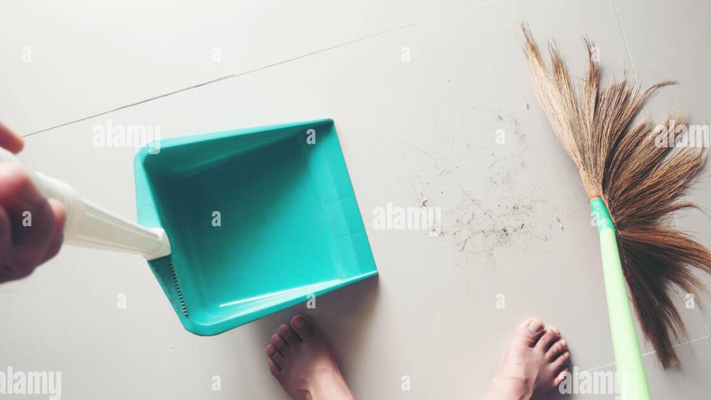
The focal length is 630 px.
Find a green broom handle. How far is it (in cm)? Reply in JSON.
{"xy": [631, 369], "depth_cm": 70.8}
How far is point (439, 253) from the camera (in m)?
0.90
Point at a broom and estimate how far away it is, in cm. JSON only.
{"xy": [633, 230], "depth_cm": 86.5}
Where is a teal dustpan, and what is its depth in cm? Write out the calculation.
Pixel: (251, 220)
Edges: (141, 224), (360, 217)
Size in pixels = √((360 − 141)² + (224 − 217)²) = 219 px
Physical size ≈ 29.9 cm
Depth = focal length × physical size / size in pixels = 630 × 29.9 / 219 = 86.0 cm
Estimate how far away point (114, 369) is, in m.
0.92
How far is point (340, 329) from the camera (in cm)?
91.4
